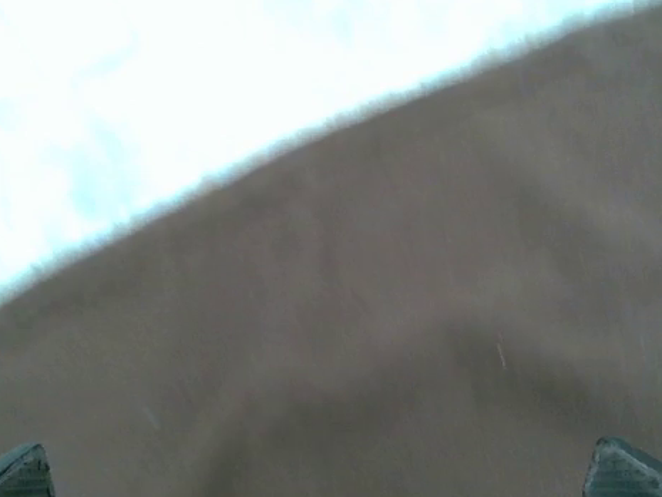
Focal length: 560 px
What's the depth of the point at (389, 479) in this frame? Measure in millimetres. 189 mm
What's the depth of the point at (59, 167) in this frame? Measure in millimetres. 338 mm
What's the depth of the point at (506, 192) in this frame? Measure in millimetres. 253 mm
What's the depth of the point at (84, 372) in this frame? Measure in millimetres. 243 mm
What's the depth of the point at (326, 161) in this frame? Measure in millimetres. 290 mm
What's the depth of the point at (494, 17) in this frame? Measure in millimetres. 331 mm
